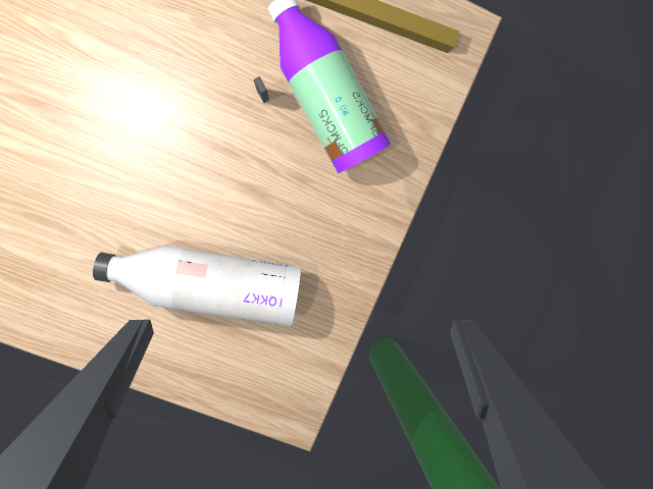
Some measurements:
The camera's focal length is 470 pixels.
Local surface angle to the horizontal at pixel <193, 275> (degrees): 23°
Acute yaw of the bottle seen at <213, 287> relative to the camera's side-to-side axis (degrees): 10°
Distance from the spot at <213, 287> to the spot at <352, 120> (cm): 21.8cm
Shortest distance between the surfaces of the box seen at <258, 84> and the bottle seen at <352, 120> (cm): 2.5cm
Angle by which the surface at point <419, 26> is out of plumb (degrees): 89°
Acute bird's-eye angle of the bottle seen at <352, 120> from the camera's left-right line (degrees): 61°
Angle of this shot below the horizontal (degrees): 81°
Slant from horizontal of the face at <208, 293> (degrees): 6°
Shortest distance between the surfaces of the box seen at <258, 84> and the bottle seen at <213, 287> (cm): 17.0cm
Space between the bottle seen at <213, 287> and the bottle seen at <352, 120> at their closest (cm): 11.0cm
